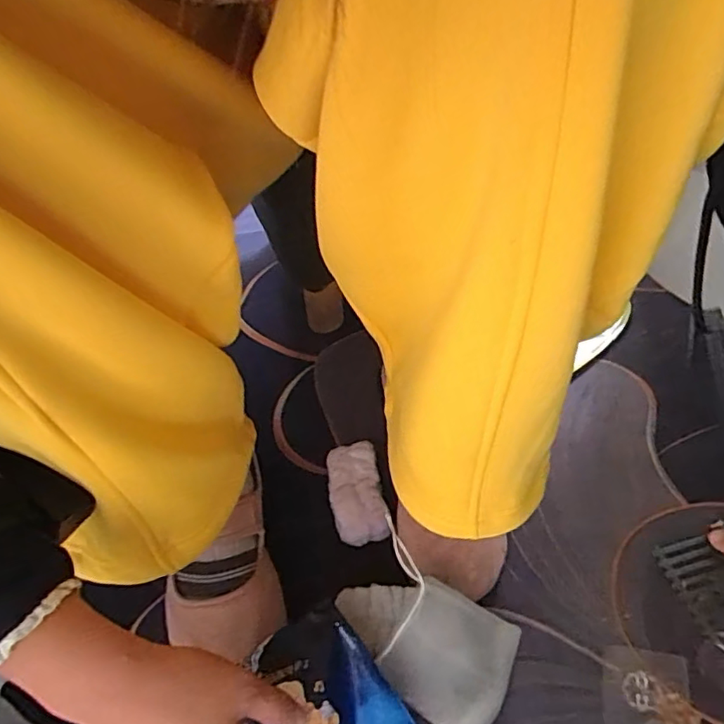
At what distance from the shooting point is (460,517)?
354mm

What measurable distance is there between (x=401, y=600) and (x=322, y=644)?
78 millimetres

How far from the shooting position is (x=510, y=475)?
33.7 cm

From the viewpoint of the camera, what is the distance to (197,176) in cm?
25.6

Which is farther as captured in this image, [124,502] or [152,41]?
[124,502]

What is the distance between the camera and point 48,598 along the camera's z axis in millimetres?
276

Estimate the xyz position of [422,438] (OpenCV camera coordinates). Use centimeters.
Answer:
(3.5, 4.4, 32.4)

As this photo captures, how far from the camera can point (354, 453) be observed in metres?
0.527

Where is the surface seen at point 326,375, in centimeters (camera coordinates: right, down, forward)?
(-3.9, 1.4, 61.8)

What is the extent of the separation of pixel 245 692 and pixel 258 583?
149mm

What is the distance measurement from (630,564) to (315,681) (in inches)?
11.12

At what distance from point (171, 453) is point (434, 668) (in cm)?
25.3

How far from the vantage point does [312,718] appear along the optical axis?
348mm

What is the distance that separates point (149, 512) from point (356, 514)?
201 millimetres

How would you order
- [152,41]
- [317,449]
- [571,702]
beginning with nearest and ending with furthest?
[152,41]
[571,702]
[317,449]

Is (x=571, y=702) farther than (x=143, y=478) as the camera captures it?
Yes

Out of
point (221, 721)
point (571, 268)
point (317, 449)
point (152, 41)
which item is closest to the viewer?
point (571, 268)

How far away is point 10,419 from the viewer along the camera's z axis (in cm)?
25.6

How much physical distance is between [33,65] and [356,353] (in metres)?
0.454

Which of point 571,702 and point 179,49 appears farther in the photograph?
point 571,702

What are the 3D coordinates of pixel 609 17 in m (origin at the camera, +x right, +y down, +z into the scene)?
(0.066, -0.092, 0.149)

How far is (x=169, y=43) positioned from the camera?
0.804ft

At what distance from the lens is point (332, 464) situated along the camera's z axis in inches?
20.59
